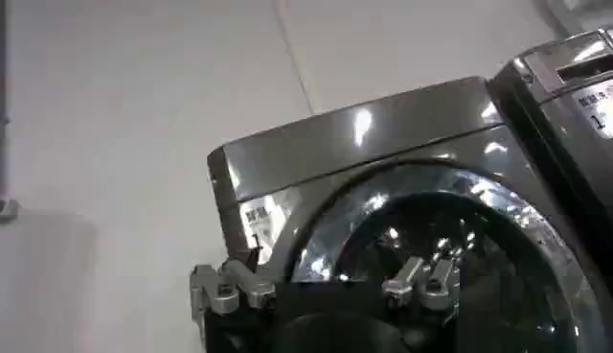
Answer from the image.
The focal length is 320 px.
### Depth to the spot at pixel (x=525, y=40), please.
1.82 m

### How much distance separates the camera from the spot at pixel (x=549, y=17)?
1.89 m

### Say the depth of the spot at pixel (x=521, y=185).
0.64 m

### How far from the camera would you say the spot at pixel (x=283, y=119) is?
1.57 m

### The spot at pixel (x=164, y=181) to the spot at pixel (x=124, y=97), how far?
0.52 m

